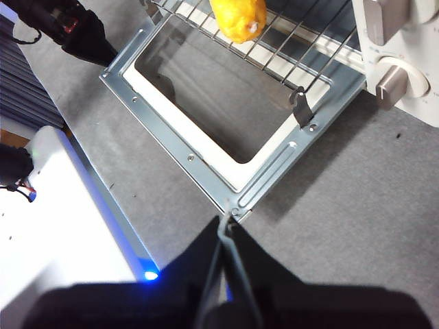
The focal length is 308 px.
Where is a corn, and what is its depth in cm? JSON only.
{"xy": [238, 17], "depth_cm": 24.3}
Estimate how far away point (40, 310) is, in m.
0.05
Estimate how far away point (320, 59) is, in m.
0.28
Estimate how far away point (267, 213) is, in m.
0.30
